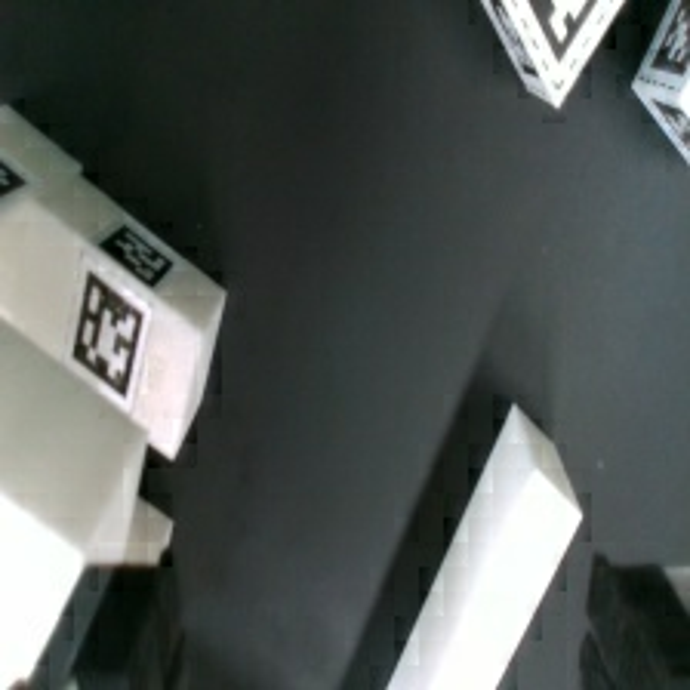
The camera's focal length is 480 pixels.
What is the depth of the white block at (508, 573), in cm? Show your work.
Real span ≈ 3.9 cm
Endpoints: (452, 548), (545, 589)
Span in pixels = sqrt((545 - 452)^2 + (589 - 548)^2) = 102 px
Distance = focal length * real span / span in pixels = 480 * 3.9 / 102 = 18.4 cm
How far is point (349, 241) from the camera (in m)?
0.191
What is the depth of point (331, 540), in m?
0.218
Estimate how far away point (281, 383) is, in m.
0.204
